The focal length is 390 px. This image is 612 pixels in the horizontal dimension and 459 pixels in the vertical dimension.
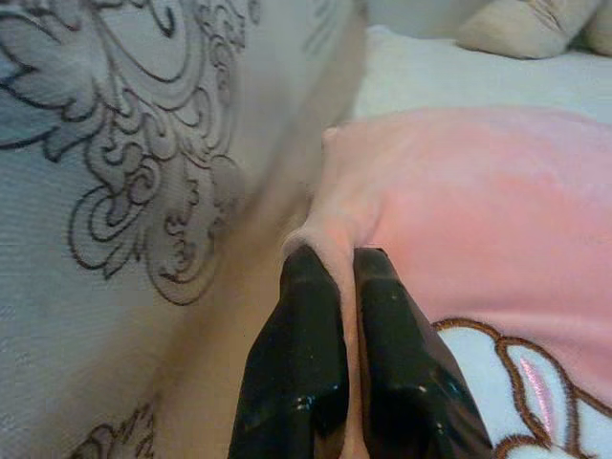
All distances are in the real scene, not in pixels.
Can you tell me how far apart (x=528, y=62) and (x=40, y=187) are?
0.99m

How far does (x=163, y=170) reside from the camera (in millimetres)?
146

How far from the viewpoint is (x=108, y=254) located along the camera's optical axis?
123mm

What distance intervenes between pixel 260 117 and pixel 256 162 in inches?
1.15

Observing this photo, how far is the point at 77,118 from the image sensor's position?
10.8 cm

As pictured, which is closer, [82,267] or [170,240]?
[82,267]

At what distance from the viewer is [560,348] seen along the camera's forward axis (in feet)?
0.34

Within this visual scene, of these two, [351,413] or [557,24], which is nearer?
[351,413]

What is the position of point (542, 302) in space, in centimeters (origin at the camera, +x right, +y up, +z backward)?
(6.5, -2.0, -10.8)

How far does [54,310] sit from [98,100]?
6.1 cm

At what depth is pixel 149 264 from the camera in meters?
0.14

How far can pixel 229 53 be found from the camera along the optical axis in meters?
0.20

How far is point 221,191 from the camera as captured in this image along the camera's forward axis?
19.5cm

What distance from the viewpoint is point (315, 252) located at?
0.09m

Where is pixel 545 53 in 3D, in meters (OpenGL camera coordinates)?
(0.530, 0.401, -0.871)

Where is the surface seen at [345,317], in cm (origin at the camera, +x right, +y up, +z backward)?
(0.7, -1.7, -7.5)

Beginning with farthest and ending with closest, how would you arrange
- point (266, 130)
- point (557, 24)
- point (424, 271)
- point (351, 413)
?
1. point (557, 24)
2. point (266, 130)
3. point (424, 271)
4. point (351, 413)

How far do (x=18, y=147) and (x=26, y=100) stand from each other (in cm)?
1.1

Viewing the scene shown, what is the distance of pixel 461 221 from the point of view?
0.13m

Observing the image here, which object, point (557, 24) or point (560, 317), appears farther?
point (557, 24)

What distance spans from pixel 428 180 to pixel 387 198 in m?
0.02

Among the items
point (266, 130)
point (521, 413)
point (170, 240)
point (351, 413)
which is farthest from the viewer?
point (266, 130)
